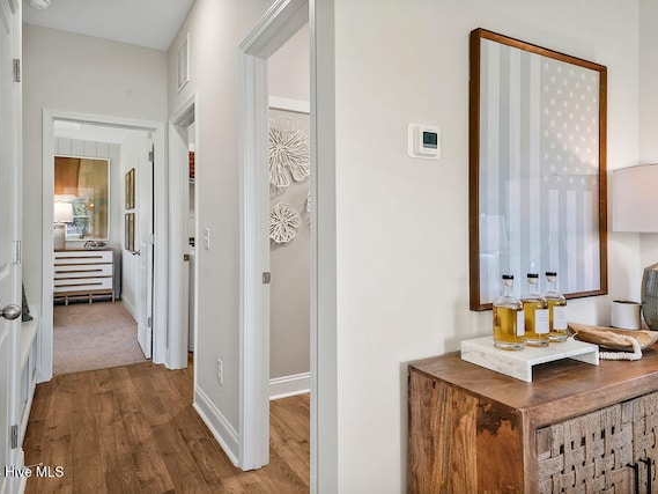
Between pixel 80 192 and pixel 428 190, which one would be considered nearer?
pixel 428 190

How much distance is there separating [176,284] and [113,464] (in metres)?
1.55

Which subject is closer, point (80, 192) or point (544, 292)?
point (544, 292)

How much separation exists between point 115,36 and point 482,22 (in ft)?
10.0

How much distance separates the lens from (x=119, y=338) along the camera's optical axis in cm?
436

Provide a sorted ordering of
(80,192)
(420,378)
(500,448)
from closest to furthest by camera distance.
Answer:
1. (500,448)
2. (420,378)
3. (80,192)

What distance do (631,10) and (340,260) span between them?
74.0 inches

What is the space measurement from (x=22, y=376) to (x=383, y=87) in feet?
7.81

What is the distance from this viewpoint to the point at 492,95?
4.90 feet

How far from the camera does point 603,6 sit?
1.83 meters

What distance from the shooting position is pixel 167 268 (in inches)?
137

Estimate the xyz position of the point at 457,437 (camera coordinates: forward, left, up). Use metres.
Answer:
(1.15, -0.35, -0.52)

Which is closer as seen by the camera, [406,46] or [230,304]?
[406,46]

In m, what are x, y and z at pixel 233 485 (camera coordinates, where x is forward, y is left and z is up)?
(1.90, 0.43, -1.08)

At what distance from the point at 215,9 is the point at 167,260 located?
1939mm

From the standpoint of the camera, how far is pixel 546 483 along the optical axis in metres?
1.02

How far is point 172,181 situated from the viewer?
337cm

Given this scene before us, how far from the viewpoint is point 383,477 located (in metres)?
1.30

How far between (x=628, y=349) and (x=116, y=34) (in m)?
3.86

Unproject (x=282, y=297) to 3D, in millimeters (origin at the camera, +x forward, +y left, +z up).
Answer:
(2888, 318, -349)

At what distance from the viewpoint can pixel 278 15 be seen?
1.68m

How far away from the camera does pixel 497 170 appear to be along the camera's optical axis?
1.50m

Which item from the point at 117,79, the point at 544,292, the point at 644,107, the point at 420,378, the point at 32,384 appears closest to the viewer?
the point at 420,378
